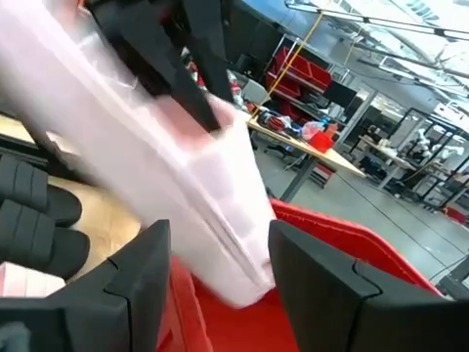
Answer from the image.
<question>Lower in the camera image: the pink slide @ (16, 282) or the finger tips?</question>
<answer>The pink slide @ (16, 282).</answer>
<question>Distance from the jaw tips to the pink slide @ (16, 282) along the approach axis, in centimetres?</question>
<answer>18.3 cm.</answer>
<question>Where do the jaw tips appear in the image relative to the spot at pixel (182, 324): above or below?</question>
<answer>Above.</answer>
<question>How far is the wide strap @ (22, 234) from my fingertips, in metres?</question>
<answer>0.364 m.</answer>
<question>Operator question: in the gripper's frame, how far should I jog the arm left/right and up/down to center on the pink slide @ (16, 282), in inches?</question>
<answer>7.8 in left; 6.8 in down.</answer>
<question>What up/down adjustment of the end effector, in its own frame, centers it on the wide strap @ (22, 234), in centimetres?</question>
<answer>15.1 cm down.</answer>
